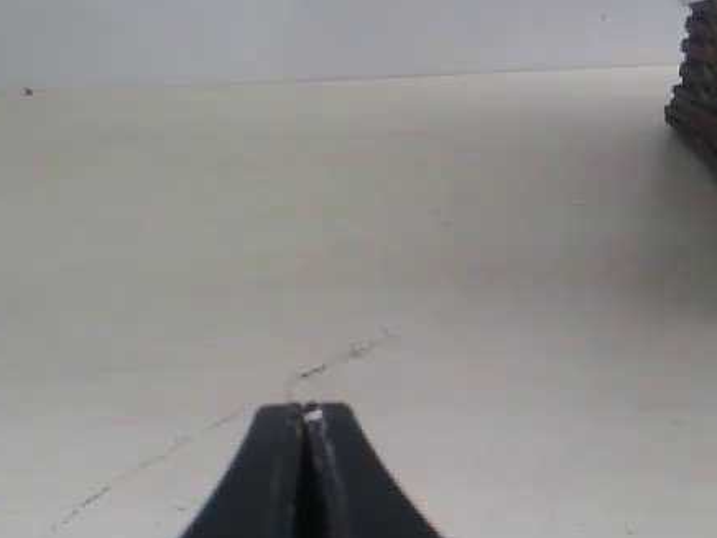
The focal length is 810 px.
Question: closer one? the spot at x=135, y=97 / the spot at x=660, y=313
Answer: the spot at x=660, y=313

Question: Could you estimate how far the spot at x=393, y=293 is from the camera?
Answer: 431mm

Question: What's the camera's distance to the spot at x=114, y=92?
Answer: 655mm

Question: Of the two, the spot at x=499, y=367 and the spot at x=32, y=22, which one is farther back?
Answer: the spot at x=32, y=22

Question: Guess how far the spot at x=25, y=56 is from the lens.
Answer: 653mm

Question: What distance is there between the spot at x=393, y=293 and the spot at x=25, y=56?
Answer: 415mm

